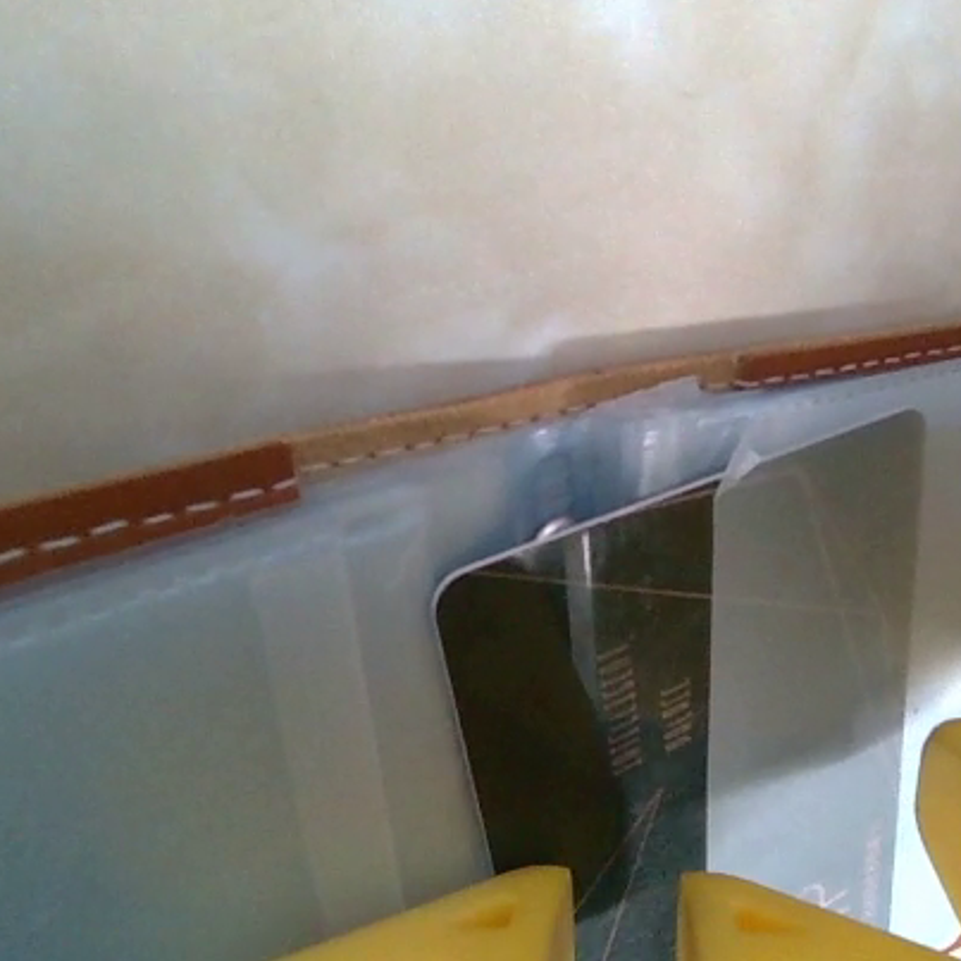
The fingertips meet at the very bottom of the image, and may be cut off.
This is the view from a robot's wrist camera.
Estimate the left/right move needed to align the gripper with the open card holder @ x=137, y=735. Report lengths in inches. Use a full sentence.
Laterally, the open card holder @ x=137, y=735 lies away from the gripper tips by 1.5 in to the left.
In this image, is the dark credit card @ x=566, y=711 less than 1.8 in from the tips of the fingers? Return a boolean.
True
